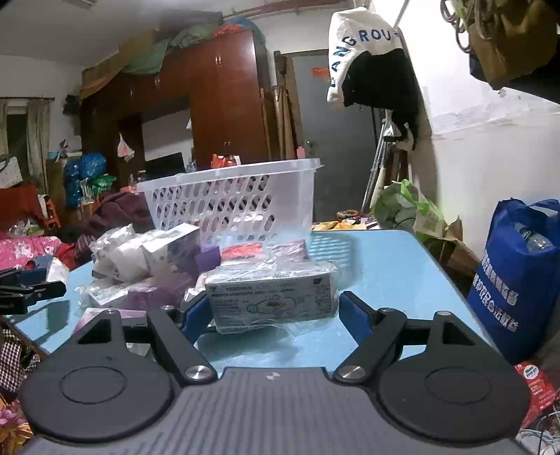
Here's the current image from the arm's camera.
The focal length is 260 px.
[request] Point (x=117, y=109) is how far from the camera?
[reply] Estimated at 2541 millimetres.
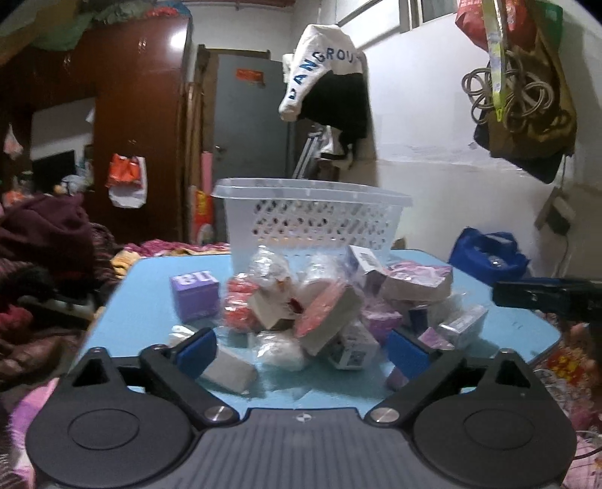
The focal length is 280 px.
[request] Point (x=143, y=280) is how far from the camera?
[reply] Estimated at 358 millimetres.
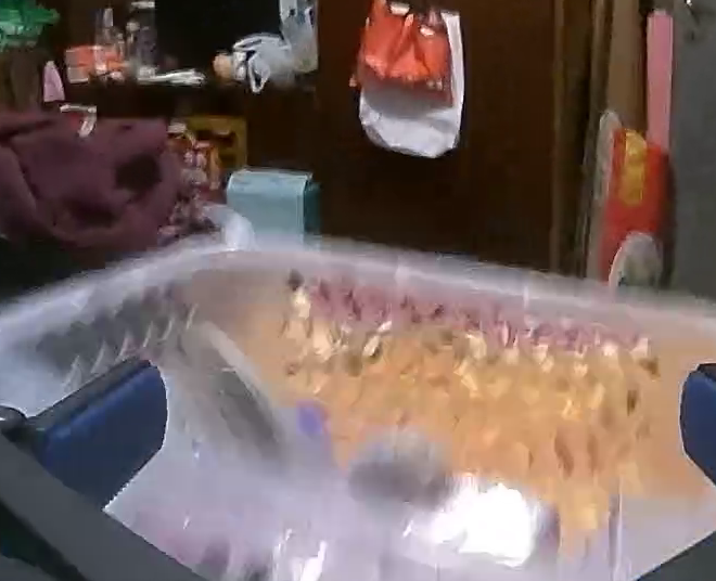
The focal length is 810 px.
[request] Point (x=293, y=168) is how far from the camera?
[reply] Estimated at 2711 millimetres.
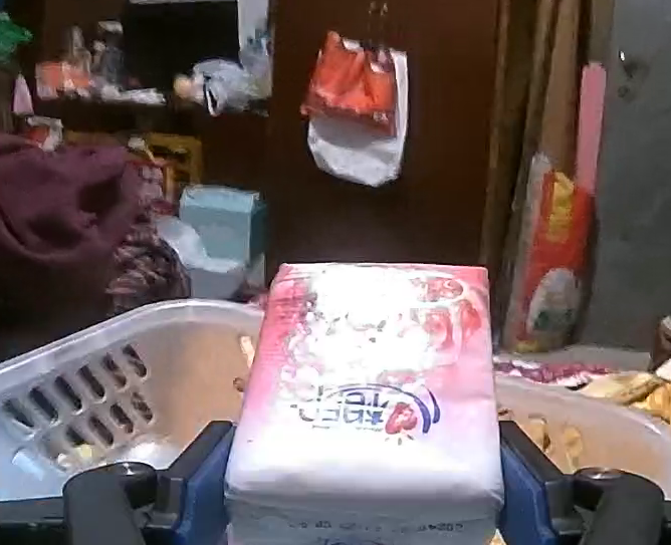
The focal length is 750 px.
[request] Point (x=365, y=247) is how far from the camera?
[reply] Estimated at 2517 millimetres.
